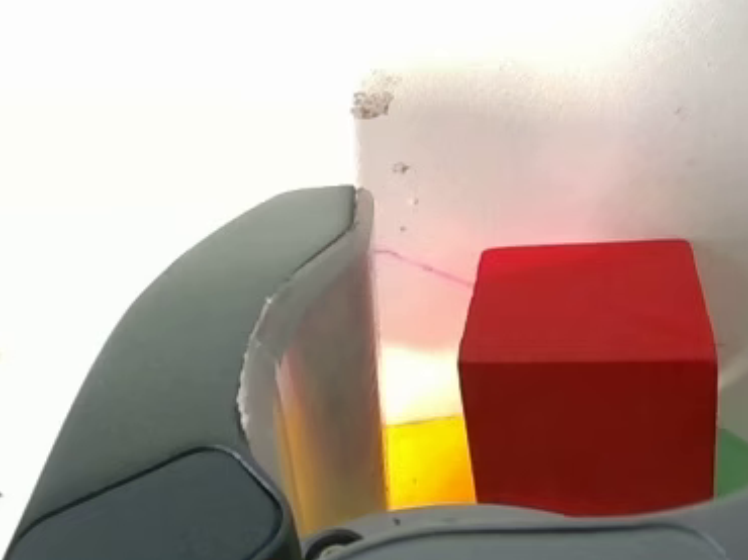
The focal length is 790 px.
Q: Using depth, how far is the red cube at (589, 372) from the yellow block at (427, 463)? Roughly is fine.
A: Between the red cube at (589, 372) and the yellow block at (427, 463), the distance is 7 centimeters.
